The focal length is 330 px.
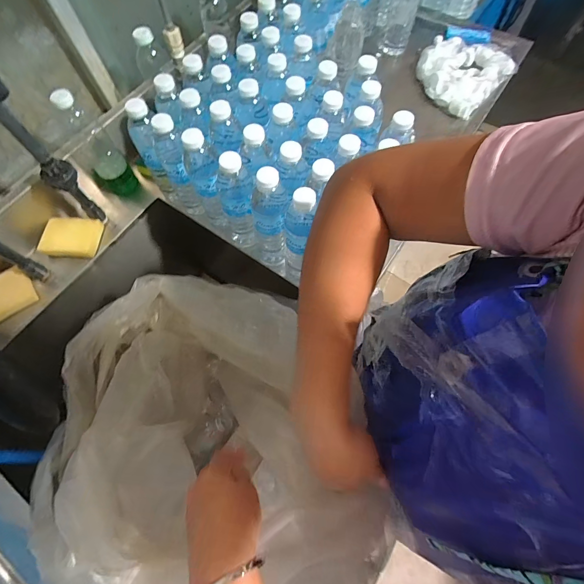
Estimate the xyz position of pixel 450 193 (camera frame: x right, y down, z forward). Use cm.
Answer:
(11.8, -7.3, 24.2)

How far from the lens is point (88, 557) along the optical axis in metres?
0.30

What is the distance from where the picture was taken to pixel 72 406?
53.4 centimetres

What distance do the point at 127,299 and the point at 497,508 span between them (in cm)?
55.3

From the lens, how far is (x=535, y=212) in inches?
8.16

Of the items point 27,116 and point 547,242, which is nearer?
point 547,242

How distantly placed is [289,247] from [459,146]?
300mm

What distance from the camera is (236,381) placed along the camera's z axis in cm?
50.5

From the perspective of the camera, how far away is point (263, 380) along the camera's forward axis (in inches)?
19.24

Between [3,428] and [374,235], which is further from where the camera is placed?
[3,428]

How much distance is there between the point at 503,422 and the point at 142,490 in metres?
0.36

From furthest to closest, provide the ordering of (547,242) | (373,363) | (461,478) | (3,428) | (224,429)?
(3,428)
(224,429)
(373,363)
(461,478)
(547,242)

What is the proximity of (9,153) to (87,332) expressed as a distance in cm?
39.9

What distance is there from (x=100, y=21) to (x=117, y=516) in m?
0.82

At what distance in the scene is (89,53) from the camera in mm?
625

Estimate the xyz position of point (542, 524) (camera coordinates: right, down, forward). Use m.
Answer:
(0.144, 0.133, 0.187)

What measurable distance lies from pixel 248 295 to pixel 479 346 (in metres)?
0.35

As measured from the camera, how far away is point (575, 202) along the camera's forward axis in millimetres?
195

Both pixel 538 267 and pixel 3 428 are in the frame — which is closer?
pixel 538 267

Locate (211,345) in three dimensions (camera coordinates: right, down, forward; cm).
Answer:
(-13.2, 8.7, 53.4)

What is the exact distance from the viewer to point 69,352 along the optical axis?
549 mm

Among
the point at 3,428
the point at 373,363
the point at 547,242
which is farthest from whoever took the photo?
the point at 3,428

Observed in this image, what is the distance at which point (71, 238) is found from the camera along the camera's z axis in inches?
24.76
